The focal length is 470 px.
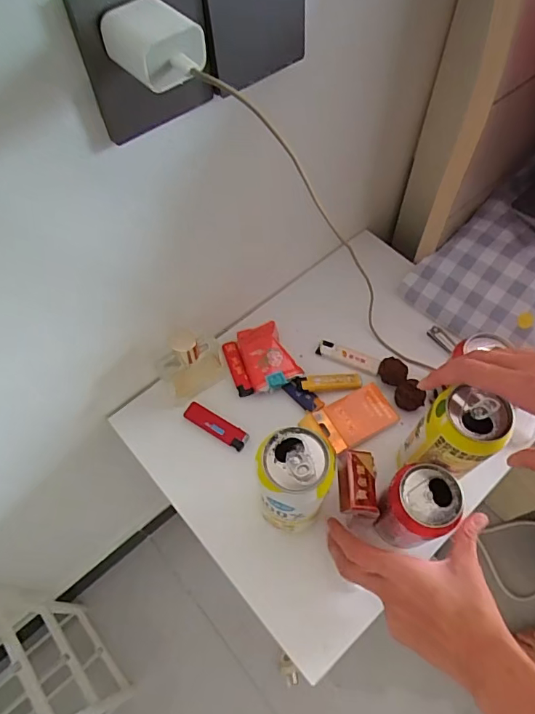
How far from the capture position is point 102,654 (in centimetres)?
83.8

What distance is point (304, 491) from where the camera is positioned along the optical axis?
36.5cm

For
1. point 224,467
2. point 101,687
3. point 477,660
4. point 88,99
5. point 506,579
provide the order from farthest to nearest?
point 506,579, point 101,687, point 224,467, point 477,660, point 88,99

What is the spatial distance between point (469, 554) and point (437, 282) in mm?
335

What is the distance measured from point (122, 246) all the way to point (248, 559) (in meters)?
0.35

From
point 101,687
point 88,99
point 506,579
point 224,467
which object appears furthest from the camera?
point 506,579

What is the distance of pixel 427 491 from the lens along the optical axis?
0.41 metres

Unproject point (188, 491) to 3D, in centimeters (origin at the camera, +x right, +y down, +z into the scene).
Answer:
(-8.8, 14.9, 52.3)

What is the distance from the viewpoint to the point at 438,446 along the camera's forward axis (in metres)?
0.41

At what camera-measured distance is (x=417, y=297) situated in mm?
622

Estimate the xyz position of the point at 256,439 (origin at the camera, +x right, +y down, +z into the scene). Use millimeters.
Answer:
(-13, 96, 546)

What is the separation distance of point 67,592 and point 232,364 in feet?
1.92

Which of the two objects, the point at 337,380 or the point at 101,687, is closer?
the point at 337,380

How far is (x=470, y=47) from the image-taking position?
488mm

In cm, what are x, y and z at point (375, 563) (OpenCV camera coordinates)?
(9.3, 17.8, 40.7)

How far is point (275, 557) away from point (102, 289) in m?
0.33

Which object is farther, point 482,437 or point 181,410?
point 181,410

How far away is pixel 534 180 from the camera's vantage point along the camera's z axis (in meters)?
0.64

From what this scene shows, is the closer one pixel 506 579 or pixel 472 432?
pixel 472 432

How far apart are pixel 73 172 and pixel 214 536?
0.38 meters

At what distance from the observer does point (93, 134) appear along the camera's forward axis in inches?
13.06

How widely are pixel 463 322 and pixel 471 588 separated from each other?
324 mm

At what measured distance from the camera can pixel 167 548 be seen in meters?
0.94
